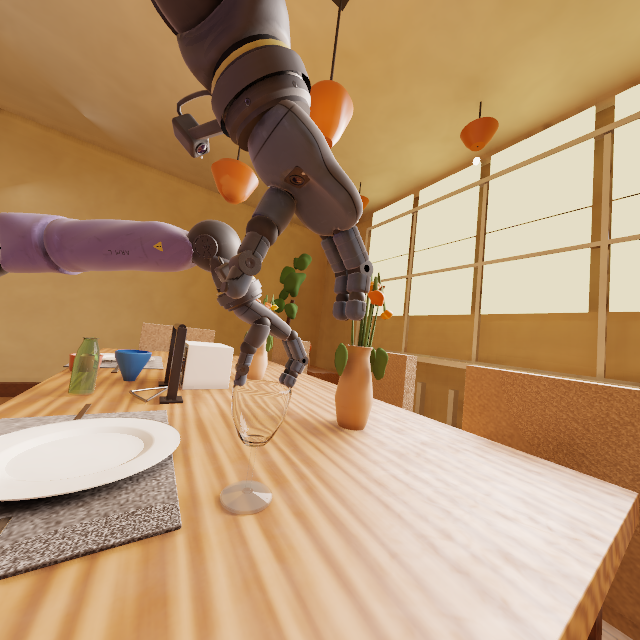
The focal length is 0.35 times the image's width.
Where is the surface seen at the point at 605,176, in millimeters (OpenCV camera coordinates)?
(2040, -1025, 1789)

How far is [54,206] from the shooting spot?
2.865m

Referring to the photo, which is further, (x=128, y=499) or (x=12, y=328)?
(x=12, y=328)

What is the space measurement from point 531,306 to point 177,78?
349.5cm

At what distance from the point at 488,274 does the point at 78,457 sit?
2841mm

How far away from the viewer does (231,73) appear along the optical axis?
0.138 m

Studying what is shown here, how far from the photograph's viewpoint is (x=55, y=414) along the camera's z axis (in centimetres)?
55.8

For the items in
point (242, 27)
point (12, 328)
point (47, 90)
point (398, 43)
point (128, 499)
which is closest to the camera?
point (242, 27)

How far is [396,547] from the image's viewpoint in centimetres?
29.7

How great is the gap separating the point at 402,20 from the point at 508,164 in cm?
152.3

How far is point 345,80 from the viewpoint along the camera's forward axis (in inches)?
77.18

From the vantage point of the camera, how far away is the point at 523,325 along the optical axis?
2.190m

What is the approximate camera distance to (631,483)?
0.594 metres

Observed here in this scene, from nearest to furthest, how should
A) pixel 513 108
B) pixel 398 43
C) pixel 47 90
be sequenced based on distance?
pixel 398 43 < pixel 513 108 < pixel 47 90

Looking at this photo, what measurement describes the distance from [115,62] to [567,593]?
11.550 feet

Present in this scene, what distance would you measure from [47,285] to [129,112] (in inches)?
82.00

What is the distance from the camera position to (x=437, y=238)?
284.5cm

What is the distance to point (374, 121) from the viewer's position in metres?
2.291

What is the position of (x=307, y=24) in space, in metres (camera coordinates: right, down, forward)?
(-0.082, -1.931, 1.637)

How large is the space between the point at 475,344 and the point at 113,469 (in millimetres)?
2658

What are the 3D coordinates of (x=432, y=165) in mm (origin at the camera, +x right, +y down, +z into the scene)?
(1235, -1696, 2749)

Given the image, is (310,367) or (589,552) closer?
(589,552)

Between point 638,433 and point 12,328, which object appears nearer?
point 638,433
